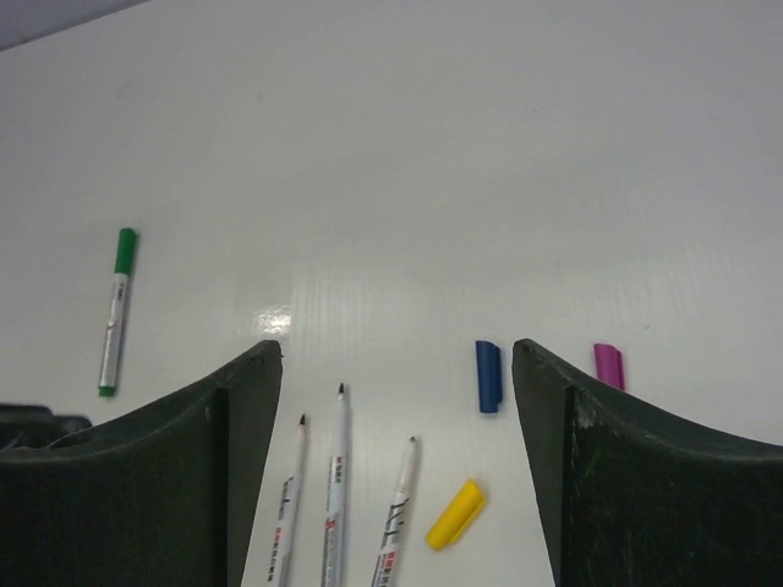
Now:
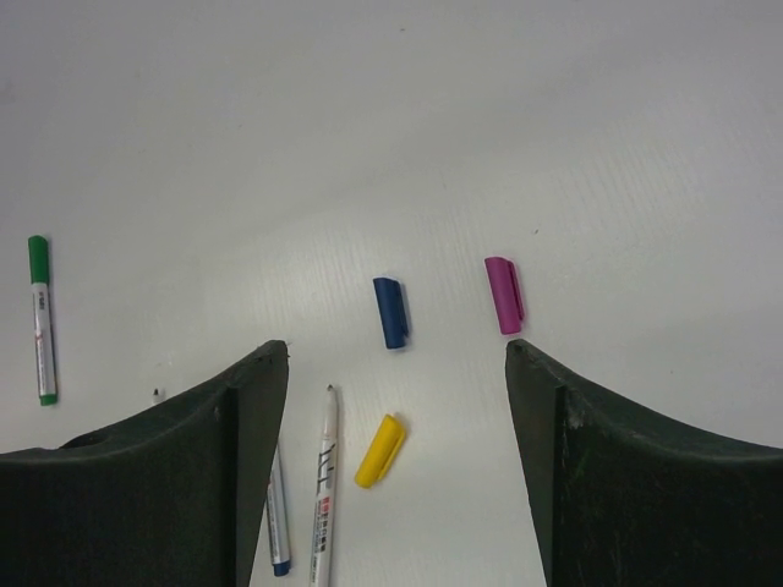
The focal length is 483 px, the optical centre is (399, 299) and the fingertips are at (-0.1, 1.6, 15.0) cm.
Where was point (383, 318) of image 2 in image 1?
[480, 381]
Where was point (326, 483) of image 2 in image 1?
[393, 537]
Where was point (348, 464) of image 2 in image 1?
[418, 520]
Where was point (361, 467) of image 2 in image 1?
[434, 528]
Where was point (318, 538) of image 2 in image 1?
out of view
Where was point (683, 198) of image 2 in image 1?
out of view
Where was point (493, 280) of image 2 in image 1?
[600, 366]
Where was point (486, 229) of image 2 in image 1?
[598, 316]
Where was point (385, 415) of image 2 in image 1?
[468, 479]
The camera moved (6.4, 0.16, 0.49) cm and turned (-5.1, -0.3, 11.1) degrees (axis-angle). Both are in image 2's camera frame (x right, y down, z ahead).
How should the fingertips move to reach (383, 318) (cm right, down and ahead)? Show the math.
Match in image 1: (480, 381)
Lens distortion: small
Without the rotation = (480, 381) rotated by (5.1, 0.3, -11.1) degrees = (492, 320)
Shift in x = 492 − 383 = 109 px
Pixels from centre = 492 − 399 = 93 px
Depth = (focal length × move right − pixels from centre × move ahead) ÷ shift = (483 × 6.4 − 93 × 0.49) ÷ 109 = (3091.2 − 45.57) ÷ 109 = 3045.63 ÷ 109 = 27.9 cm
Right of the camera = (x − centre x) × depth ÷ focal length = (383 − 399) × 27.9 ÷ 483 = -0.9 cm
Down from the camera = (y − centre y) × depth ÷ focal length = (318 − 299) × 27.9 ÷ 483 = 1.1 cm
Offset = (right, down, depth) − fingertips = (-0.9, 1.1, 27.9) − (-0.1, 1.6, 15.0) = (-0.8, -0.5, 12.9) cm
If I closed now, would that point be between the fingertips? no
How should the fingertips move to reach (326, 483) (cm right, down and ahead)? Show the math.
Match in image 1: (393, 537)
Lens distortion: small
Without the rotation = (393, 537) rotated by (5.1, 0.3, -11.1) degrees = (436, 483)
Shift in x = 436 − 326 = 110 px
Pixels from centre = 436 − 399 = 37 px
Depth = (focal length × move right − pixels from centre × move ahead) ÷ shift = (483 × 6.4 − 37 × 0.49) ÷ 110 = (3091.2 − 18.13) ÷ 110 = 3073.07 ÷ 110 = 27.9 cm
Right of the camera = (x − centre x) × depth ÷ focal length = (326 − 399) × 27.9 ÷ 483 = -4.2 cm
Down from the camera = (y − centre y) × depth ÷ focal length = (483 − 299) × 27.9 ÷ 483 = 10.6 cm
Offset = (right, down, depth) − fingertips = (-4.2, 10.6, 27.9) − (-0.1, 1.6, 15.0) = (-4.1, 9.0, 12.9) cm
If I closed now, would that point be between the fingertips? no
